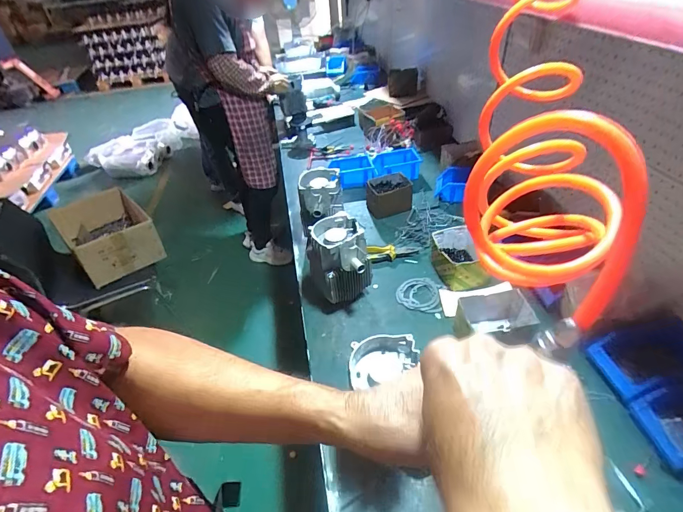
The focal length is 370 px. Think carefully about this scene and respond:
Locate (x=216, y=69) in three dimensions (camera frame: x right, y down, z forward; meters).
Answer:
(-0.440, -0.654, 1.308)

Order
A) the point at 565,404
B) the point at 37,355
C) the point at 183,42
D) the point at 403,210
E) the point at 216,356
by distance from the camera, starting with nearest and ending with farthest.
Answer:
the point at 565,404 → the point at 37,355 → the point at 216,356 → the point at 403,210 → the point at 183,42

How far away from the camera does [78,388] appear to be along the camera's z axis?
257mm

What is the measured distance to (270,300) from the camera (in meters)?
2.079

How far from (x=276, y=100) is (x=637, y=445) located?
5.812 ft

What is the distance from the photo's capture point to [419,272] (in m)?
1.042

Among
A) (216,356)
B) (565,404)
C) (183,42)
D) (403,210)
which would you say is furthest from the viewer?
(183,42)

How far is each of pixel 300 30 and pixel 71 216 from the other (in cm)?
173.0

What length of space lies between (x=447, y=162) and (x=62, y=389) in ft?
4.404

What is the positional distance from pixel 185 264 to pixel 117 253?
0.922m

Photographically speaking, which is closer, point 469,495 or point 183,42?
point 469,495

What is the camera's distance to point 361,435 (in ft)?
0.955

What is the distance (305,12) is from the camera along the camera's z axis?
7.668 ft

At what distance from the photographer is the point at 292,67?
2.099 metres

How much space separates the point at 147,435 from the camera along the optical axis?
12.03 inches

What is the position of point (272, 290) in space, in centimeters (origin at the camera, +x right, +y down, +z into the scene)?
(-39.6, 19.4, 212.7)

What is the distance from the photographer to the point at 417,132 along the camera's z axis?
5.121 feet

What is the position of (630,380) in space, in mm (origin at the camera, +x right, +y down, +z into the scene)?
(553, 238, 711)

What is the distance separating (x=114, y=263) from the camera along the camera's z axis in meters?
1.441

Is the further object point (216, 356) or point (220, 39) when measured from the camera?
point (220, 39)

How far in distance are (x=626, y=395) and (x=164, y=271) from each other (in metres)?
2.302

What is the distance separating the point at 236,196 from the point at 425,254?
167.0 centimetres

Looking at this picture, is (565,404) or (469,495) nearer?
(469,495)
